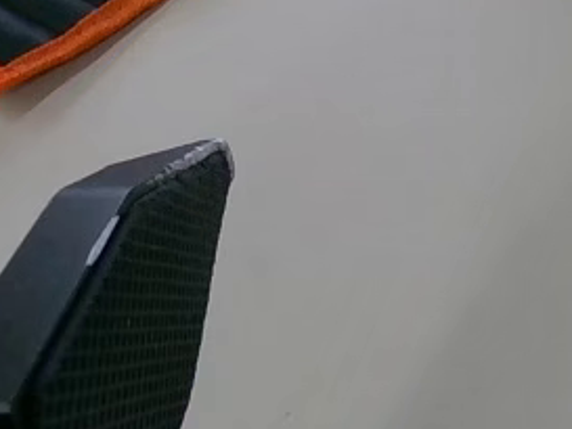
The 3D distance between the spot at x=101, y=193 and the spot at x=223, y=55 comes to 5.8 inches.
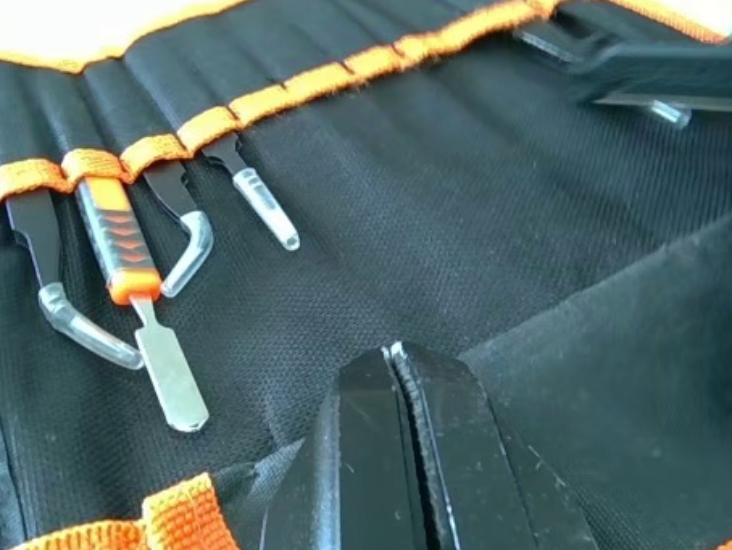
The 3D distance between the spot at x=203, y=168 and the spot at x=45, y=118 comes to 1.9 inches.
